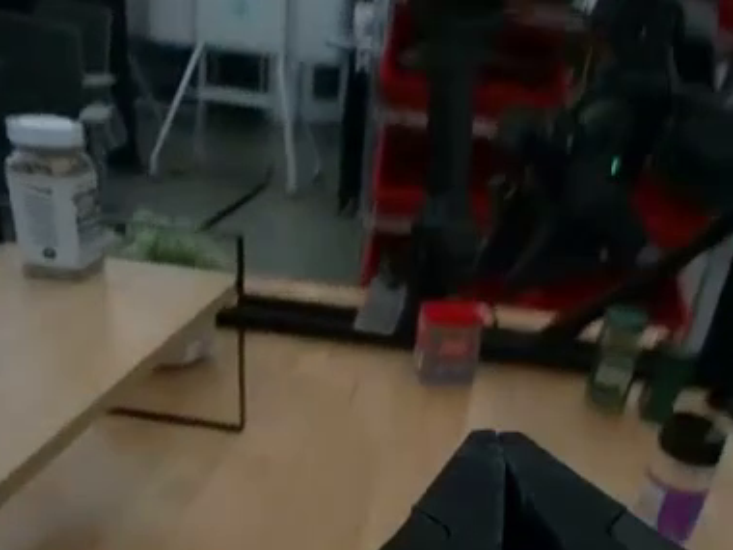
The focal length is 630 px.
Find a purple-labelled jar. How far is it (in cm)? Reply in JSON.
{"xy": [679, 473], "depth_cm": 44.5}
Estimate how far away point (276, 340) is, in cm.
73.5
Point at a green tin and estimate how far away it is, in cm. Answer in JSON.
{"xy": [614, 356], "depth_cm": 65.8}
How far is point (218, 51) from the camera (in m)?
4.40
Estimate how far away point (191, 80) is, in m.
4.48
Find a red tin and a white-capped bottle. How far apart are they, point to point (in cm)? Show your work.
Red tin: pixel (446, 338), depth ≈ 66.2 cm
White-capped bottle: pixel (45, 168), depth ≈ 41.4 cm
Gap in the image plane ≈ 28.9 cm
Depth gap = 66.2 − 41.4 = 24.8 cm
Total distance = √(gap in the image plane² + depth gap²) = √(28.9² + 24.8²) = 38.1 cm
